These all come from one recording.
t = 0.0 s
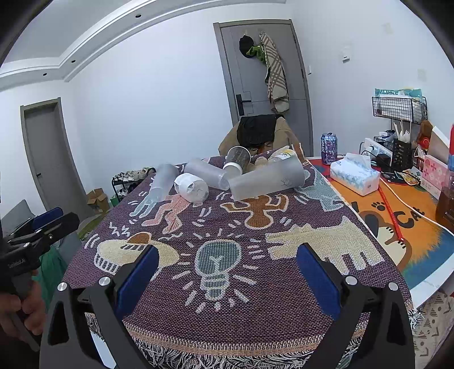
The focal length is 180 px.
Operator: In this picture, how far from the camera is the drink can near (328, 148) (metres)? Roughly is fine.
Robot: ~0.54 meters
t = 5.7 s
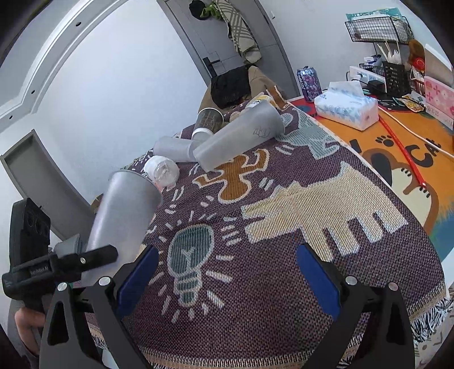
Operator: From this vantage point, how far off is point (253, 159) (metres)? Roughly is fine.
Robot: ~0.33 meters
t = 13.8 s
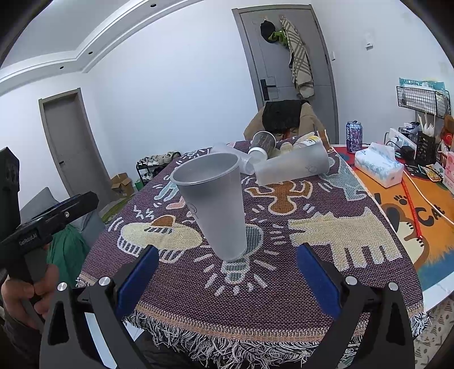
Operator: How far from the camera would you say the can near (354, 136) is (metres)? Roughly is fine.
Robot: ~0.47 meters
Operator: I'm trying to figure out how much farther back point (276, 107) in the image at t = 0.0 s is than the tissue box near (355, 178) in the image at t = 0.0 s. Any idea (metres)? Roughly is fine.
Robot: ~1.19 meters
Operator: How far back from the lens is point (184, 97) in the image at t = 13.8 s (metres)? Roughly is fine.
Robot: ~1.76 meters
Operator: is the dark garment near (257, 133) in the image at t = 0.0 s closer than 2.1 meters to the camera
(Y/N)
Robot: Y
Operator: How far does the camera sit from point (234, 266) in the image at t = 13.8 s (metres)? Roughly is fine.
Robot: ~0.25 meters
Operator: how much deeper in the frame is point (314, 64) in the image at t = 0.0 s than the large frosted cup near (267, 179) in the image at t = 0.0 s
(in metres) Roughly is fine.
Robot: ~0.75 meters
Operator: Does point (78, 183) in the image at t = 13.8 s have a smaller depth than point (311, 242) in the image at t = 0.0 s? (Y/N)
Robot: N
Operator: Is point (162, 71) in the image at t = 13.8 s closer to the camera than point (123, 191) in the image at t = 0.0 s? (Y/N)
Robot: Y
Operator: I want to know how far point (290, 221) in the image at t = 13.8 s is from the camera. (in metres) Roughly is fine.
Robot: ~0.30 meters
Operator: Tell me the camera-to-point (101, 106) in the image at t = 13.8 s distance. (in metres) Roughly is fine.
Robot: ~1.92 meters
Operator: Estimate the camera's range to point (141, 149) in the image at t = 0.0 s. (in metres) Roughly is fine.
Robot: ~1.97 meters
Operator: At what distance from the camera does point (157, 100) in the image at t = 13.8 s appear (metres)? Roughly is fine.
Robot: ~1.82 meters
